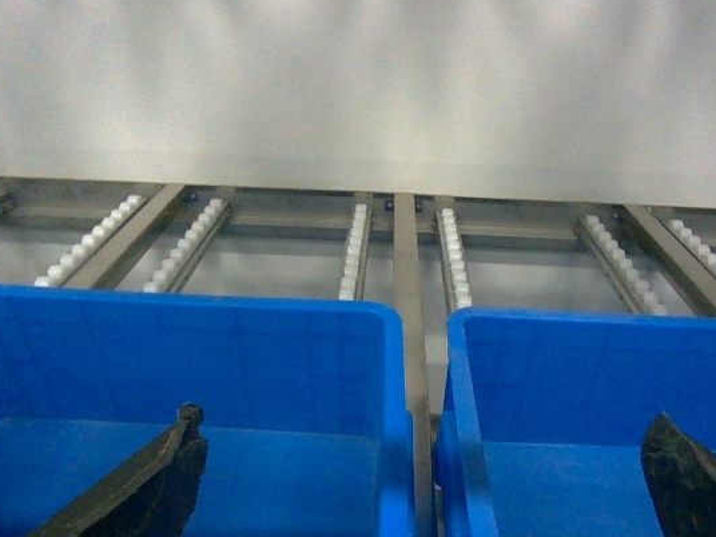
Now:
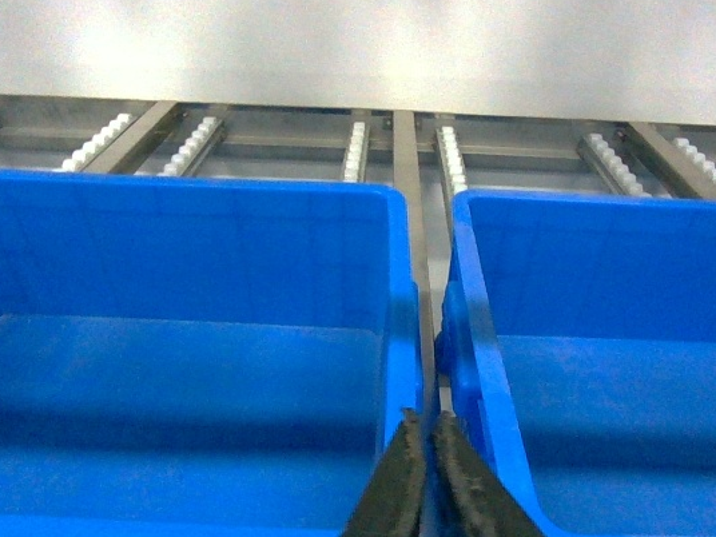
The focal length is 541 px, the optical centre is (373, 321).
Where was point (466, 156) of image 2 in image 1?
[466, 237]
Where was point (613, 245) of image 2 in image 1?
[608, 359]
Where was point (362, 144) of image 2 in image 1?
[364, 228]
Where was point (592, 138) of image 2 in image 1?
[588, 220]
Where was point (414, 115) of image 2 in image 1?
[415, 198]
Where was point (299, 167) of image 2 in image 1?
[303, 246]
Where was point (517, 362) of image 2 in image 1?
[515, 472]
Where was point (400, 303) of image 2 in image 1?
[393, 445]
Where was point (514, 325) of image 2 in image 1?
[512, 432]
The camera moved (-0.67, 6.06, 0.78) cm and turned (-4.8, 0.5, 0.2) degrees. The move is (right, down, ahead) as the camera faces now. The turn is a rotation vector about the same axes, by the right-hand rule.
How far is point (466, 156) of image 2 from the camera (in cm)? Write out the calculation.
In image 1: (466, 237)
Lens distortion: small
With the camera's turn undone = (466, 237) rotated by (4.8, -0.5, -0.2) degrees = (462, 190)
Shift in y = 190 - 156 = 34 px
Pixels from centre = 190 - 321 = -131 px
Depth = (focal length × move down - pixels from centre × move ahead) / shift = (541 × 6.06 - (-131) × 0.78) / 34 = (3278.46 - (-102.18)) / 34 = 3380.64 / 34 = 99.4 cm
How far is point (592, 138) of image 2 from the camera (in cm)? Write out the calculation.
In image 1: (588, 220)
Lens distortion: small
With the camera's turn undone = (588, 220) rotated by (4.8, -0.5, -0.2) degrees = (586, 172)
Shift in y = 172 - 138 = 34 px
Pixels from centre = 172 - 321 = -149 px
Depth = (focal length × move down - pixels from centre × move ahead) / shift = (541 × 6.06 - (-149) × 0.78) / 34 = (3278.46 - (-116.22)) / 34 = 3394.68 / 34 = 99.8 cm
